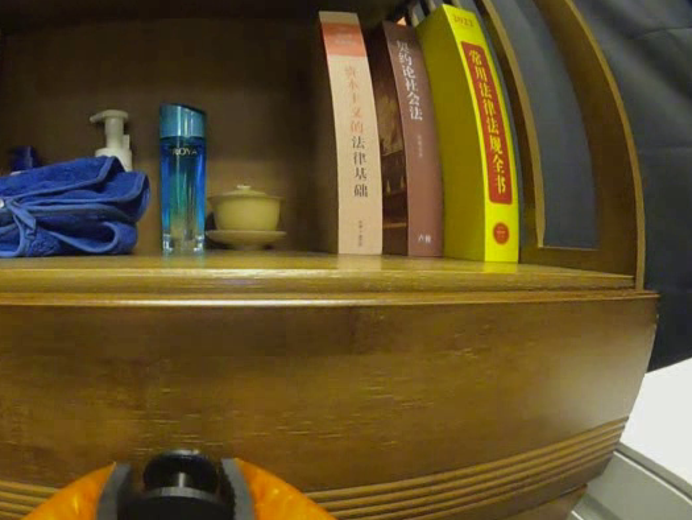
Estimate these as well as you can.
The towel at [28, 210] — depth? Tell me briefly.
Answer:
About 219 millimeters.
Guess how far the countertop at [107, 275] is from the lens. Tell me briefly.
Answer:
Maybe 128 millimeters.
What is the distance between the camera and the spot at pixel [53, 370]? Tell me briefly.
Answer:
Roughly 119 millimeters.
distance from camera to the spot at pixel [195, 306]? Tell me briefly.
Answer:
Estimated at 137 millimeters.
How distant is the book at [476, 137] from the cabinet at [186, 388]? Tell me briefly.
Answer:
Roughly 324 millimeters.
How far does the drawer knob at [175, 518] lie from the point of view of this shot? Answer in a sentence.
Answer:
Its depth is about 95 millimeters.
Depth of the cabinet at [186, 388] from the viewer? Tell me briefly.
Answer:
Maybe 136 millimeters.
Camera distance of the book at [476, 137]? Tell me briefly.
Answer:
About 351 millimeters from the camera.
